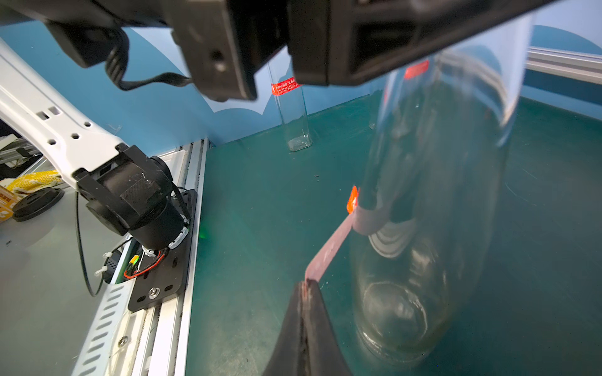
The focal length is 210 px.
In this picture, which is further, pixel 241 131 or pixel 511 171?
pixel 241 131

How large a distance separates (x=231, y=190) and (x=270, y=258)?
0.580 feet

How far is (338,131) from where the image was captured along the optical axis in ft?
1.70

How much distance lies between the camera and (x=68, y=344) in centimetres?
26.6

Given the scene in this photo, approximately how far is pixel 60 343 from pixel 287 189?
0.35 metres

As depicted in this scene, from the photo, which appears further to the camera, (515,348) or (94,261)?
(94,261)

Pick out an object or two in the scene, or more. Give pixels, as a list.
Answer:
- clear glass bottle [424, 227]
- red label [329, 250]

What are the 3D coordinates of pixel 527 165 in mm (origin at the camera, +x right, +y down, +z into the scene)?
(365, -15, 339)

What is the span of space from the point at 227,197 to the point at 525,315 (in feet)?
1.42

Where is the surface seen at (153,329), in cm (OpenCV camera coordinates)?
(-18.6, 17.9, 26.4)

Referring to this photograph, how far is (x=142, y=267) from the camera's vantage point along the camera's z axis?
0.32 meters

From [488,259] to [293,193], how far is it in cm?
28.2

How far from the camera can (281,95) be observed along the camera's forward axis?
1.337 feet

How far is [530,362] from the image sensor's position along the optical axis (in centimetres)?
18.5

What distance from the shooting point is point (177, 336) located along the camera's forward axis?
254 mm

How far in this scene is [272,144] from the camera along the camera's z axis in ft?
1.74

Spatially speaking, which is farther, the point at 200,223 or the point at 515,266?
the point at 200,223

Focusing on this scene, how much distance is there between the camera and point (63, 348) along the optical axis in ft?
0.86
